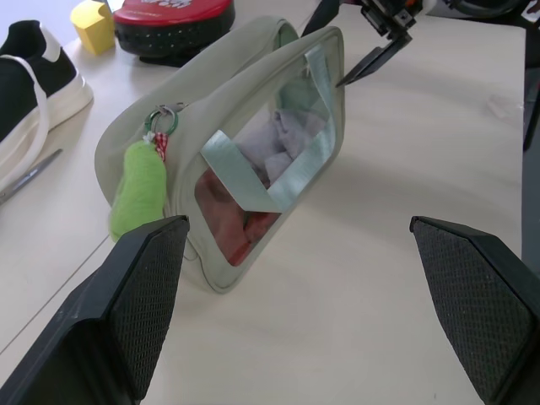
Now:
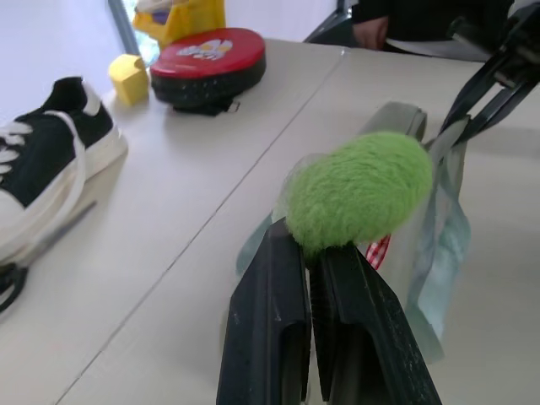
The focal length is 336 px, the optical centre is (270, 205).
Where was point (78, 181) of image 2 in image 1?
[41, 129]
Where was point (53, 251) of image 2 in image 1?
[20, 196]
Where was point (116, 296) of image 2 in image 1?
[82, 235]
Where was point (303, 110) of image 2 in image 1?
hidden
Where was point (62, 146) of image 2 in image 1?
[23, 92]
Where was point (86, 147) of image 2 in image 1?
[48, 95]
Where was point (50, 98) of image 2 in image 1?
[6, 42]
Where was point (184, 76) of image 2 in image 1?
[147, 23]
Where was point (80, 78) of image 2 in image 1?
[37, 22]
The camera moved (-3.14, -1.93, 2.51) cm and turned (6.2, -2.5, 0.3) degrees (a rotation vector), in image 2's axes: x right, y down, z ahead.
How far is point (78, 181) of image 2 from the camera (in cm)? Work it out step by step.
In image 1: (41, 129)
Lens distortion: small
Corrected for the turn = (41, 129) rotated by (-6.2, 2.5, -0.3) degrees = (65, 169)
Disparity in x = 65 - 78 = -13 px
Pixels from centre = 65 - 270 = -205 px
Depth = (focal length * move right - pixels from centre * move ahead) / disparity = (336 * (-3.14) - (-205) * 2.51) / (-13) = (-1055.04 - (-514.55)) / (-13) = -540.49 / (-13) = 41.6 cm
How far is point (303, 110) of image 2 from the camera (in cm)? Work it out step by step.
In image 1: hidden, so can't triangulate
Depth ≈ 54.2 cm
